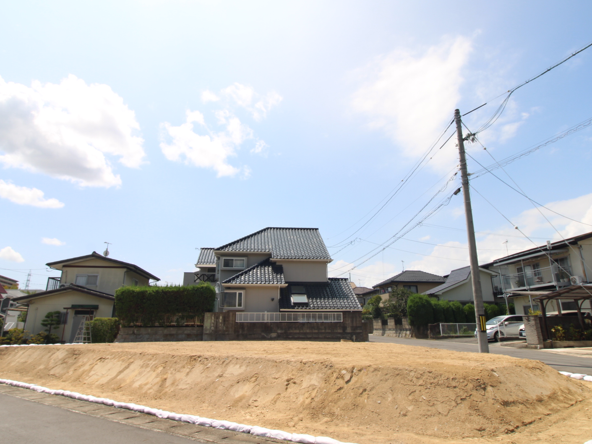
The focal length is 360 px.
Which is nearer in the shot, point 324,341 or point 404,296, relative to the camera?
point 324,341

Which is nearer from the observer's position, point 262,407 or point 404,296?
point 262,407

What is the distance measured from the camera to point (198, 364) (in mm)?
9582

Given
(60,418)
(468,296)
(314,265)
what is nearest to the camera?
(60,418)

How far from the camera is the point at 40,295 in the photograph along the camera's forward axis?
71.9 ft

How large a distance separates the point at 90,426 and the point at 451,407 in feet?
20.4

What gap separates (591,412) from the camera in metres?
6.72

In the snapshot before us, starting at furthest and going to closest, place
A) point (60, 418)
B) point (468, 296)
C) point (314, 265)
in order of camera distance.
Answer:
point (468, 296) > point (314, 265) > point (60, 418)

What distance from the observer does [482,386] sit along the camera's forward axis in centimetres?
626

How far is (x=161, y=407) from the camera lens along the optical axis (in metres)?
7.77

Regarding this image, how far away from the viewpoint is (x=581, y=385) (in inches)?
326

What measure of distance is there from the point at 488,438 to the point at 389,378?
176 centimetres

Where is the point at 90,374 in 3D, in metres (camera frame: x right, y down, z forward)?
(-6.37, 4.77, 11.13)

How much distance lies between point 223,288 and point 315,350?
11990mm

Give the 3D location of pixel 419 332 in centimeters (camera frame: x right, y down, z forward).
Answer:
(997, 902, 2962)

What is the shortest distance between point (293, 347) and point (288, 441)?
7256 mm

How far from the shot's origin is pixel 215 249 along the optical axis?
1005 inches

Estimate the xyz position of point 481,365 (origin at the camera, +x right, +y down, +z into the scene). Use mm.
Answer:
(3630, 2824, 7204)

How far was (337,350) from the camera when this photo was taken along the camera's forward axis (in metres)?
11.6

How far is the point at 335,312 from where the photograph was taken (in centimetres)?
1937

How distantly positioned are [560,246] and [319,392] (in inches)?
1143

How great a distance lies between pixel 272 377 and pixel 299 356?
1.30 metres

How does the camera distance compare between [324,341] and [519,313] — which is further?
[519,313]
